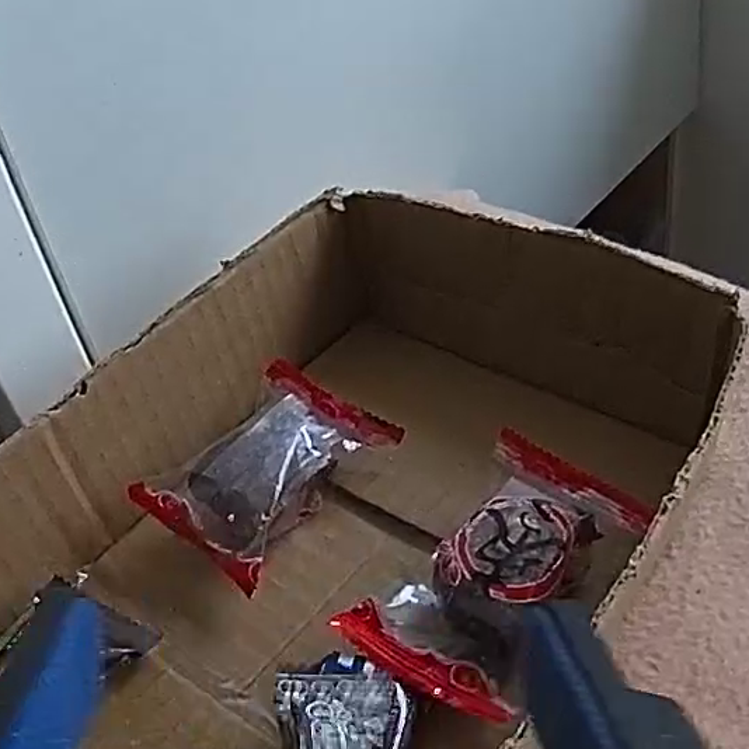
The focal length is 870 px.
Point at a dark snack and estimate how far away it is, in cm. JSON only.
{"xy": [255, 487], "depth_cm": 25.8}
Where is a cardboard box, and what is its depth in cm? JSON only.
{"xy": [457, 323], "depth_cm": 32.1}
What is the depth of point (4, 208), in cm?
27.6
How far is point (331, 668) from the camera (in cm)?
21.8
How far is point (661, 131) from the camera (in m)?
0.669
